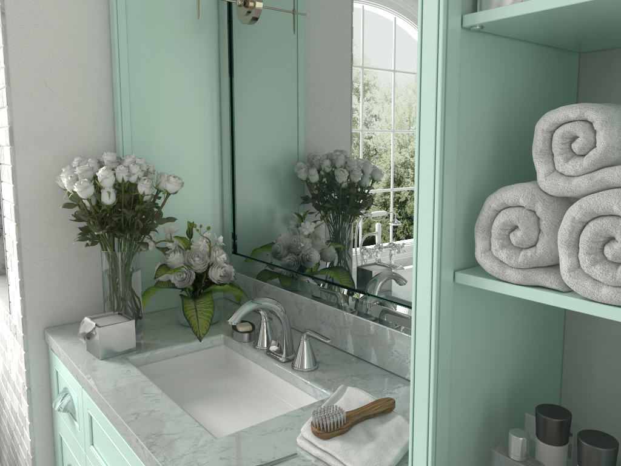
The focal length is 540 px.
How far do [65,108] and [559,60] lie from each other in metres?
1.64

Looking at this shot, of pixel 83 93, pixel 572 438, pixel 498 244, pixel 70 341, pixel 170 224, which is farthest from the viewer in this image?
pixel 170 224

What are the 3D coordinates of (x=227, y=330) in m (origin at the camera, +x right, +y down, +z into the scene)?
(-0.30, 0.43, 1.94)

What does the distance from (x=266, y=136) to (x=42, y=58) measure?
0.83 m

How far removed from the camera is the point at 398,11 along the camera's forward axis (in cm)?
147

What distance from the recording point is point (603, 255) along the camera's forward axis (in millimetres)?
713

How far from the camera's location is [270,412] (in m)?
1.57

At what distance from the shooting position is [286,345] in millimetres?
1666

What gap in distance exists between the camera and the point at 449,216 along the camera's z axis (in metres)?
0.88

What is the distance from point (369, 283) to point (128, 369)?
77 centimetres

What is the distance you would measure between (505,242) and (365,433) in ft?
1.99

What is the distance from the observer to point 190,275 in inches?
75.8

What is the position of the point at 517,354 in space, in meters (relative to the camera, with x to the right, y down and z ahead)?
(0.41, 0.28, 1.06)

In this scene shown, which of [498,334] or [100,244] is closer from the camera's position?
[498,334]

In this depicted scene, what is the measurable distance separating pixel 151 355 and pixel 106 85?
1.01 m

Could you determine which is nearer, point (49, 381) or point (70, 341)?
point (70, 341)

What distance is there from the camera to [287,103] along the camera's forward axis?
1.90 meters

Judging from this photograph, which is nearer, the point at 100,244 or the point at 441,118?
the point at 441,118

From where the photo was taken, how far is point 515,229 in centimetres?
81

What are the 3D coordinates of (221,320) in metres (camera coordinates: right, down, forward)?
(-0.34, 0.42, 2.06)

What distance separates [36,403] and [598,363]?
6.12 feet

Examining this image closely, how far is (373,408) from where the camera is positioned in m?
1.26

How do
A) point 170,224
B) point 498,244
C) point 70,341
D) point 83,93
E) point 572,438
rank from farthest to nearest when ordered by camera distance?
point 170,224, point 83,93, point 70,341, point 572,438, point 498,244
